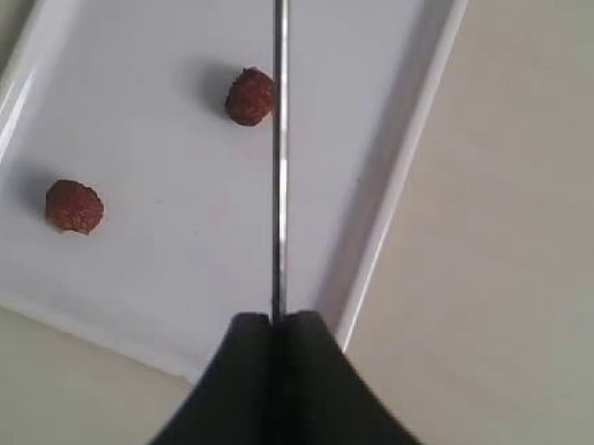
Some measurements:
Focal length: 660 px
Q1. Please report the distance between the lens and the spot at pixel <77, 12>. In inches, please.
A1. 12.6 in

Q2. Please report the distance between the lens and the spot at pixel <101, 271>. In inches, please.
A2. 11.9 in

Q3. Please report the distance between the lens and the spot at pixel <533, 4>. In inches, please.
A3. 12.4 in

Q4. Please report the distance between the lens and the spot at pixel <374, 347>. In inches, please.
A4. 11.7 in

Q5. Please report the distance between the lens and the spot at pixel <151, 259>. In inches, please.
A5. 11.9 in

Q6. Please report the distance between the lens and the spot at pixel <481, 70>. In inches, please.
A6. 12.3 in

